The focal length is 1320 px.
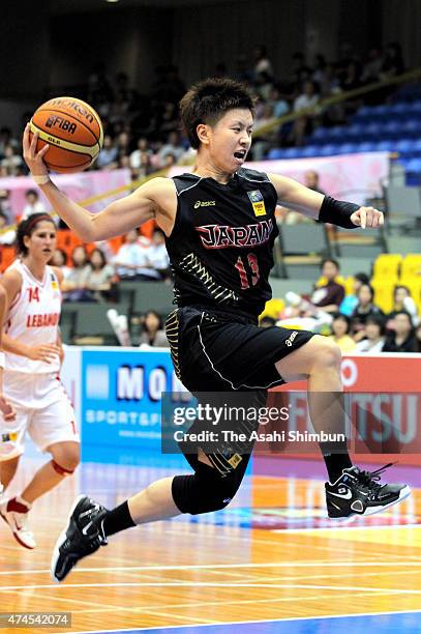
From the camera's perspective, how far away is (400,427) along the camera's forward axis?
11.6m

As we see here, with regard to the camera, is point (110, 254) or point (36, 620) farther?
point (110, 254)

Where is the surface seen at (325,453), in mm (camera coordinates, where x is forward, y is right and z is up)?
(5215, 453, -536)

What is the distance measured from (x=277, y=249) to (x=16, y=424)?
9426mm

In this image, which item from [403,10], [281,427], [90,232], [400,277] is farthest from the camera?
[403,10]

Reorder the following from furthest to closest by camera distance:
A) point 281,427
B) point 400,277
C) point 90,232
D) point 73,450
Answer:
point 400,277 → point 281,427 → point 73,450 → point 90,232

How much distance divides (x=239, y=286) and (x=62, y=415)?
286 centimetres

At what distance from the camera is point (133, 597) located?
6.34m

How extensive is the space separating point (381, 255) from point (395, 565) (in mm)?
9009

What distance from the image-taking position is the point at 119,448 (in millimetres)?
13852

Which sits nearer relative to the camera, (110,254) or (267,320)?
(267,320)

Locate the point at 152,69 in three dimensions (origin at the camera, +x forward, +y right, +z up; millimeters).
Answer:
(29438, -1290, 5492)

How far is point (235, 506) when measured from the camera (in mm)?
10102

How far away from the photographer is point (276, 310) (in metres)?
15.7

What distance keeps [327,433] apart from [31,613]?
5.28ft

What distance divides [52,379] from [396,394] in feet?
14.8

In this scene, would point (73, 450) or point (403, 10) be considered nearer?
point (73, 450)

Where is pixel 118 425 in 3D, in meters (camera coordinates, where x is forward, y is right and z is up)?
(13.83, -0.96, -1.13)

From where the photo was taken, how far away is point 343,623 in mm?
5672

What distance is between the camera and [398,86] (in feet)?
72.3

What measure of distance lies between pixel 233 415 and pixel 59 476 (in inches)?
102

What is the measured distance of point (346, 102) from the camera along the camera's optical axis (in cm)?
2208

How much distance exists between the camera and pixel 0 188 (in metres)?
22.0
